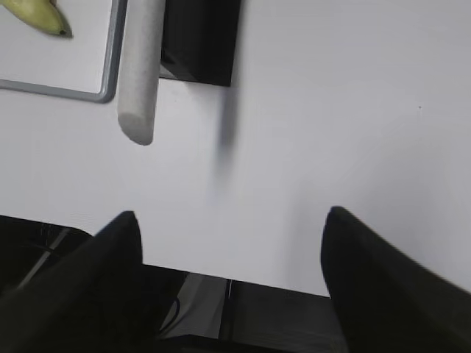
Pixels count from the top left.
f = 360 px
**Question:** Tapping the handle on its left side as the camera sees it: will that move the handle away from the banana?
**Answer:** yes

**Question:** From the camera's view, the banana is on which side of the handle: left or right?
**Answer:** left

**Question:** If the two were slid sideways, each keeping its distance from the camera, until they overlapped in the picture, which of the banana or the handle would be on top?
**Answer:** the handle

